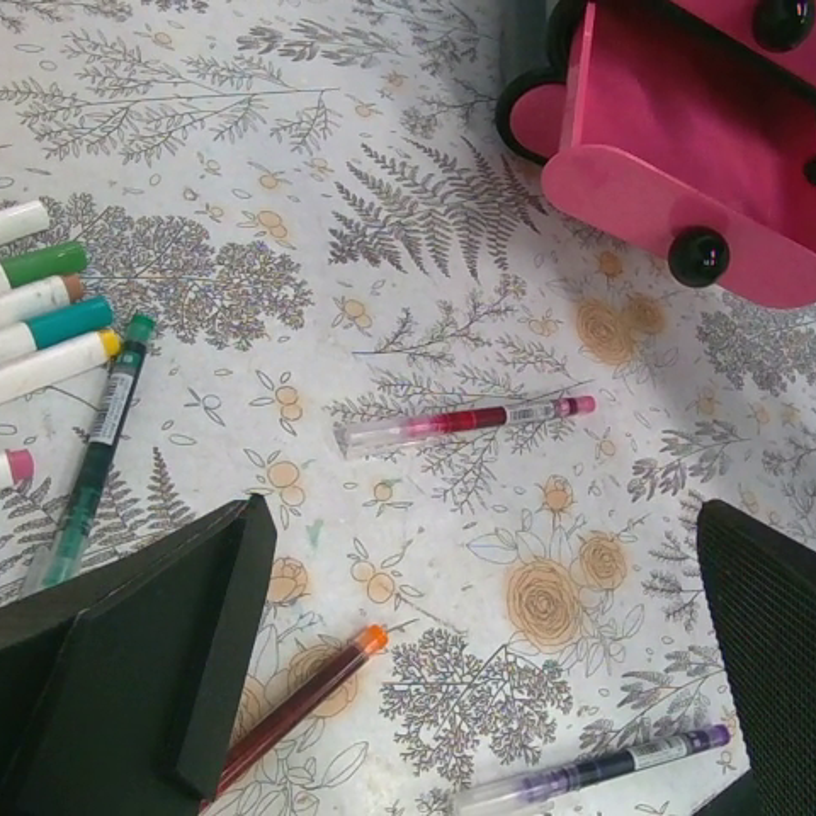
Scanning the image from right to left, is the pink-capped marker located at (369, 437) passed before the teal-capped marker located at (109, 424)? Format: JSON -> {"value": "yes"}
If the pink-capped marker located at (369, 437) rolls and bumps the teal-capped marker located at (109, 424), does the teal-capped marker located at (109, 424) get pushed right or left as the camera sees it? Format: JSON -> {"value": "left"}
